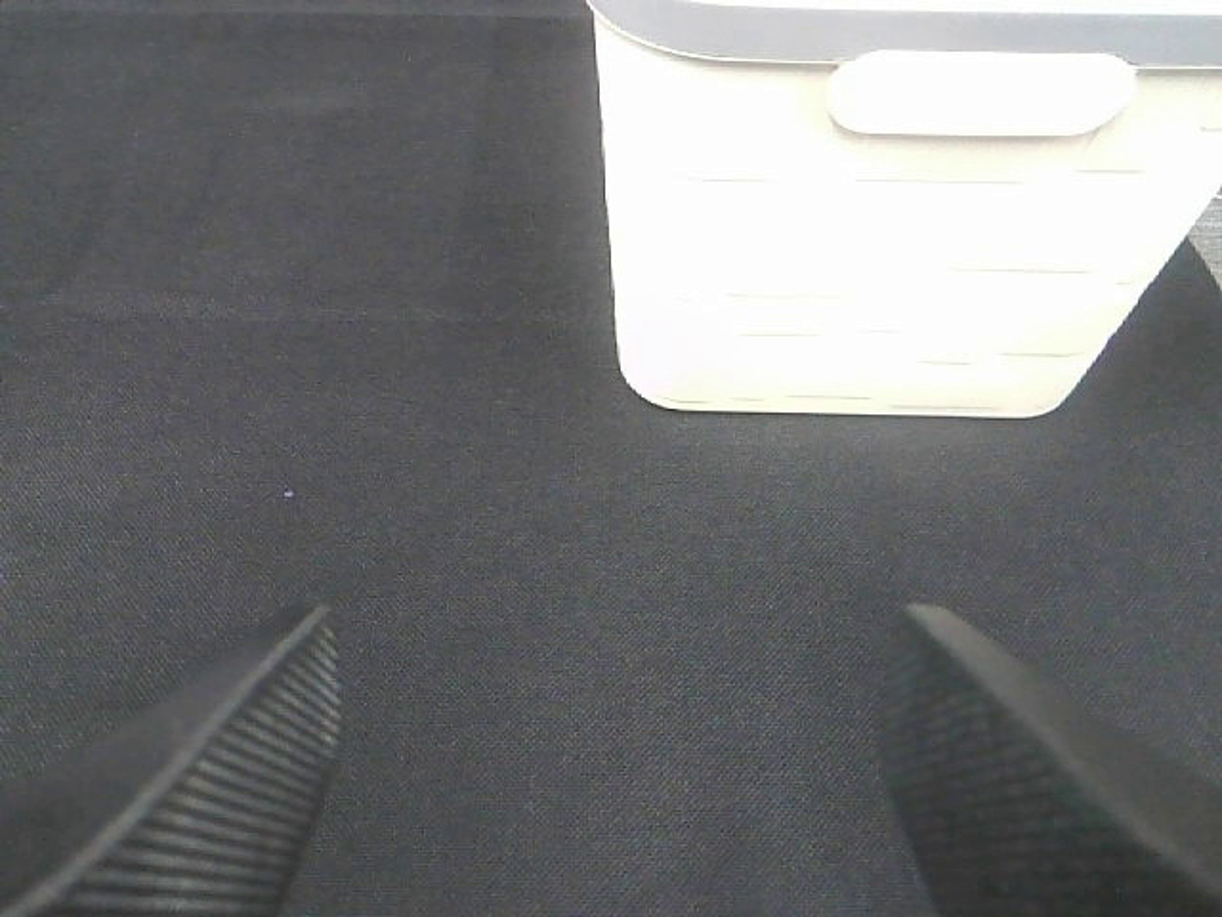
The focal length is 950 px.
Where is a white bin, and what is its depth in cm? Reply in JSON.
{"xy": [862, 268], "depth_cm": 36.3}
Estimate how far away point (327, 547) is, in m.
0.407
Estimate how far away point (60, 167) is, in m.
0.566
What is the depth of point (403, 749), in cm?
35.4
